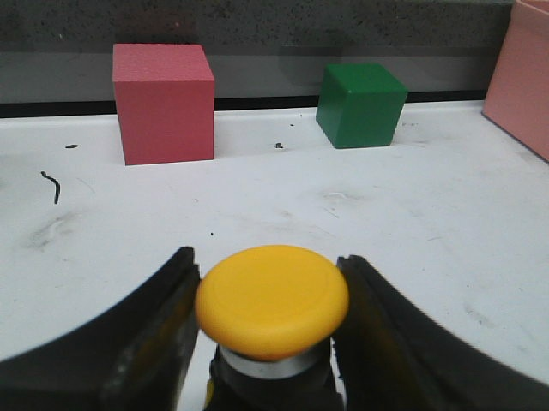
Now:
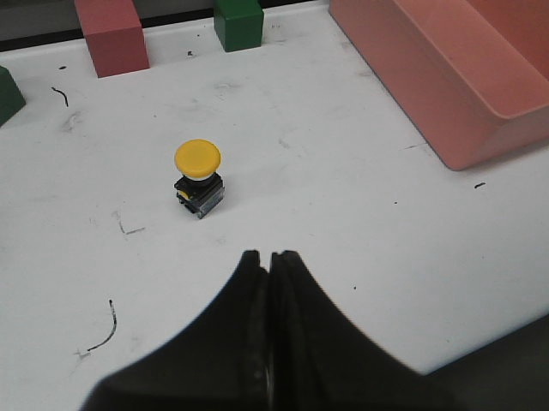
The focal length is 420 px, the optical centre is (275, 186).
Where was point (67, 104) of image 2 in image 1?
[56, 201]
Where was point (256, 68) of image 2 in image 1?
[388, 174]
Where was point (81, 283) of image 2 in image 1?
out of view
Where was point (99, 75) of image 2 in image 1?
[127, 161]
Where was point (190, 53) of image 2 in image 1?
[278, 145]
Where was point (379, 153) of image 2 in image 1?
out of view
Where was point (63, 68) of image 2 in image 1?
[72, 146]
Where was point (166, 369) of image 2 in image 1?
on the gripper
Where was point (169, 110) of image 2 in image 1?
[239, 226]
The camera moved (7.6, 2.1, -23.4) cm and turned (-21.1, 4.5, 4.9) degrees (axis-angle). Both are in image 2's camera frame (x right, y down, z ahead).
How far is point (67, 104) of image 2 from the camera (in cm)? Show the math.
In image 1: (56, 201)
Lens distortion: small
Without the rotation = (56, 201) rotated by (21.1, -4.5, -4.9) degrees = (-5, 61)
Shift in x = -5 − 67 = -72 px
Pixels from centre = -5 − 275 = -280 px
Depth = (focal length × move right − pixels from centre × move ahead) ÷ shift = (420 × 7.6 − (-280) × (-23.4)) ÷ (-72) = (3192 − 6552) ÷ (-72) = -3360 ÷ (-72) = 46.7 cm
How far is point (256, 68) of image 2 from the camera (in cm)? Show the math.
In image 1: (388, 174)
Lens distortion: small
Without the rotation = (388, 174) rotated by (21.1, -4.5, -4.9) degrees = (353, 3)
Shift in x = 353 − 256 = 97 px
Pixels from centre = 353 − 275 = 78 px
Depth = (focal length × move right − pixels from centre × move ahead) ÷ shift = (420 × 7.6 − 78 × (-23.4)) ÷ 97 = (3192 − (-1825.2)) ÷ 97 = 5017.2 ÷ 97 = 51.7 cm
